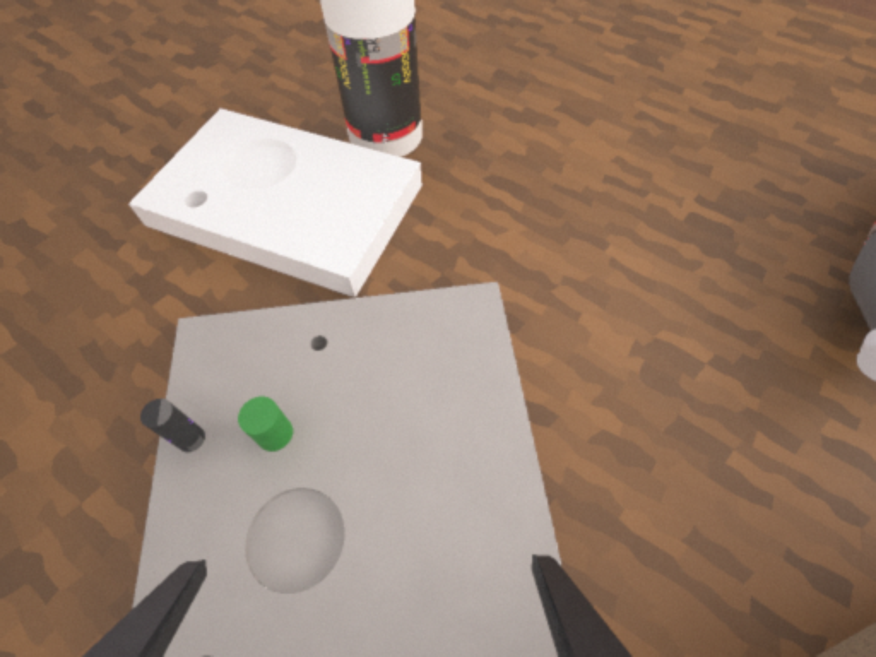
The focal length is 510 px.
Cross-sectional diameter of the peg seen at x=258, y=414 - 2 cm
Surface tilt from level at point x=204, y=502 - 0°
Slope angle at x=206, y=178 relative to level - 0°
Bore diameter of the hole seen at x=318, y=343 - 1 cm
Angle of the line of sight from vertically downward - 31°
